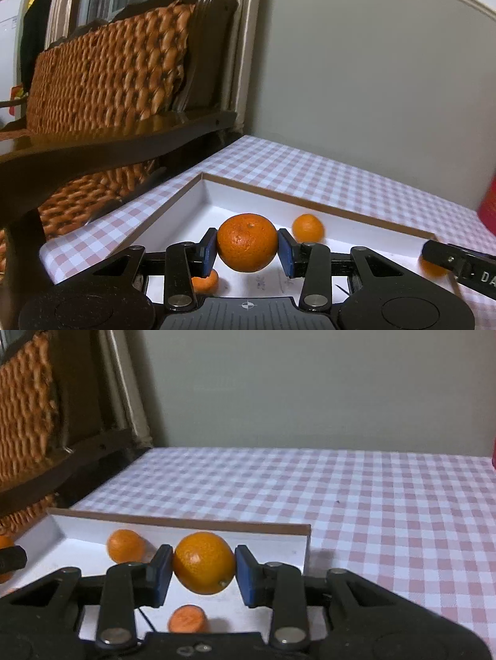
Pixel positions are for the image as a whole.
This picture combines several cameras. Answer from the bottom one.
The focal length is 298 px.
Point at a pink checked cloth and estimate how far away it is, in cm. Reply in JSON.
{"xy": [370, 498], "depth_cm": 31.7}
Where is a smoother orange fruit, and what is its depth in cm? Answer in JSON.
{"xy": [204, 562], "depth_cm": 12.9}
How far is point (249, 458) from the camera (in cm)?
50.8
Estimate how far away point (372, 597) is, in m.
0.07
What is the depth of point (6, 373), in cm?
67.5
